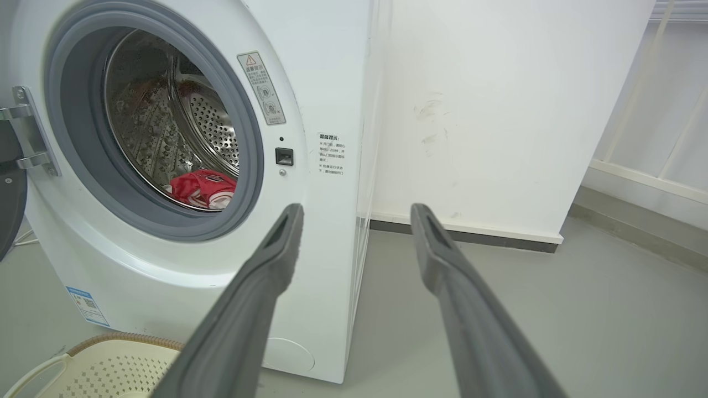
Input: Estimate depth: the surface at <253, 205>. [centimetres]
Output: 39.1 cm
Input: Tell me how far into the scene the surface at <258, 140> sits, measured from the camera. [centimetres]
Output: 34.4 cm
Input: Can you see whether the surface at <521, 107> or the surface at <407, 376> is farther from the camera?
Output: The surface at <521, 107>
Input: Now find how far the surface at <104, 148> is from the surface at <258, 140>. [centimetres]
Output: 33.3 cm
